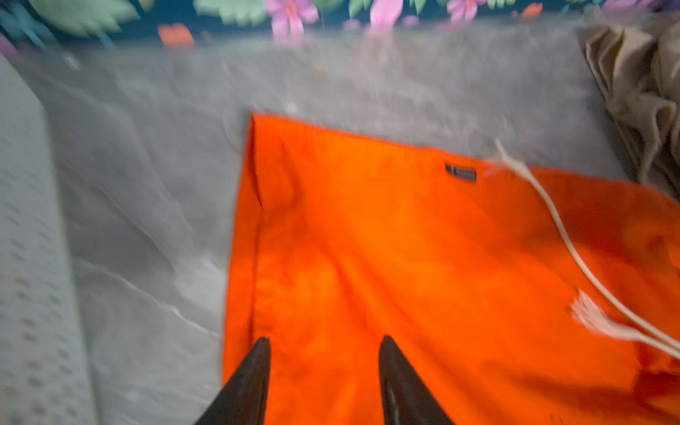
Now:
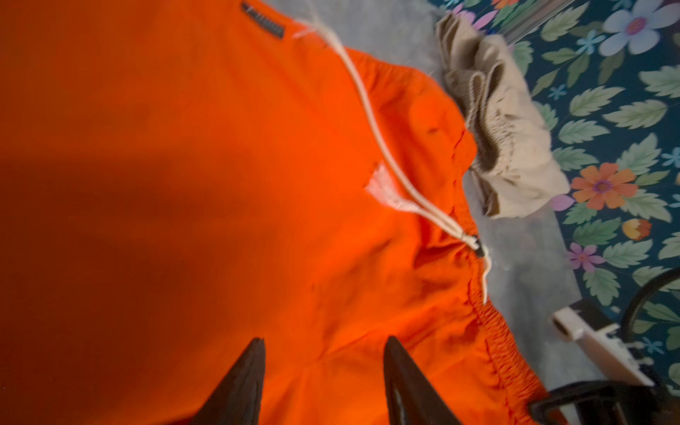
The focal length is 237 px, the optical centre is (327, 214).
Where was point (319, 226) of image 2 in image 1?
[490, 313]
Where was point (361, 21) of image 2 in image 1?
[496, 88]
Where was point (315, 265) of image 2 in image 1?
[492, 349]
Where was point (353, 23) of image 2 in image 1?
[489, 95]
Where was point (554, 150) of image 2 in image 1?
out of view
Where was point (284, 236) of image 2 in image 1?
[463, 325]
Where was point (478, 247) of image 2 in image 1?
out of view
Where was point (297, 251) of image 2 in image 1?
[475, 337]
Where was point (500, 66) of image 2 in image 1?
out of view
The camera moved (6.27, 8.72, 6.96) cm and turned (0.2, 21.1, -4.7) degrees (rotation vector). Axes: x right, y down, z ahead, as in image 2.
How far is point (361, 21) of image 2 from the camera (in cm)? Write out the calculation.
Match in image 1: (496, 88)
Lens distortion: small, but non-square pixels can throw off triangulation
Estimated depth: about 29.3 cm
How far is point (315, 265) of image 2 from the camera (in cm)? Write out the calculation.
Match in image 1: (492, 349)
Lens distortion: small, but non-square pixels can throw off triangulation
Estimated depth: about 18.3 cm
